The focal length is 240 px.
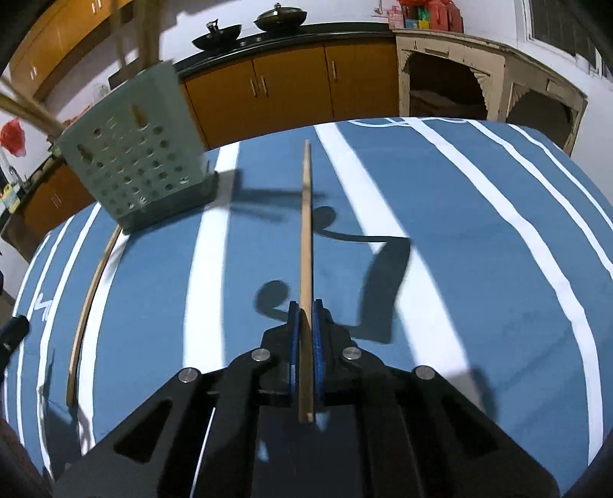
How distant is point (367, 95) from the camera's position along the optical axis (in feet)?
3.76

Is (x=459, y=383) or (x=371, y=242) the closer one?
(x=459, y=383)

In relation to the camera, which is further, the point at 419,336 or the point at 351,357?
the point at 419,336

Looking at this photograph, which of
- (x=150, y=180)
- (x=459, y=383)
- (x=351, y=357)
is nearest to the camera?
(x=351, y=357)

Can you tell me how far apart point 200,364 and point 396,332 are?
11.7 cm

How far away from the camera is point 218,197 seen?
8.84 inches

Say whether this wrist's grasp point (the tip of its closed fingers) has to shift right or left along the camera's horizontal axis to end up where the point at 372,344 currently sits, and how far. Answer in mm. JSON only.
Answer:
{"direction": "right", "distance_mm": 34}

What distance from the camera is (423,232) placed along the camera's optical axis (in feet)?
0.52

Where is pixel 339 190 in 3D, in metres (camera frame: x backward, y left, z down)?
(-0.202, -0.029, -0.050)

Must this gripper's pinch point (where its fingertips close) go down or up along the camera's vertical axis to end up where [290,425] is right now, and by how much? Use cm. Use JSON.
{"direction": "down", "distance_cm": 5.3}

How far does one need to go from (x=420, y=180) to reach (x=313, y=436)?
21.7 centimetres

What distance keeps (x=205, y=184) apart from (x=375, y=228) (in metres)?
0.16

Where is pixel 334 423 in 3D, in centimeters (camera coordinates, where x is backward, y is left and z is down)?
(-9.3, -1.4, 8.7)

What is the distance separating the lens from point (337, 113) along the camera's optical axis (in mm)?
1232

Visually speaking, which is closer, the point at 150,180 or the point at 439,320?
the point at 439,320

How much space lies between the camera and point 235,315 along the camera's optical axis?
14.0 cm

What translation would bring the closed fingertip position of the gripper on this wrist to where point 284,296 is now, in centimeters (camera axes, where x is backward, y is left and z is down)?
(-1.5, 1.4, -0.7)

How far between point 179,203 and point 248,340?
162mm

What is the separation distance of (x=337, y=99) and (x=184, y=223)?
4.261ft

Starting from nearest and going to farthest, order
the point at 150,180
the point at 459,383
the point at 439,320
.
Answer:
the point at 459,383, the point at 439,320, the point at 150,180

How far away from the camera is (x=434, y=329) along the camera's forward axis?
0.377 ft

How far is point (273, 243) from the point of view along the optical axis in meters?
0.17

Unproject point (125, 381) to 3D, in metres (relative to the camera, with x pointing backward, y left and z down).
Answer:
(-0.112, 0.131, 0.096)

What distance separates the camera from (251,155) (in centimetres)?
27.0

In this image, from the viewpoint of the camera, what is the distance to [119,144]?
0.14m

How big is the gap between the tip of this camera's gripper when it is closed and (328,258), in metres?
0.04

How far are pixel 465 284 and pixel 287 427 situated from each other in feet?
0.44
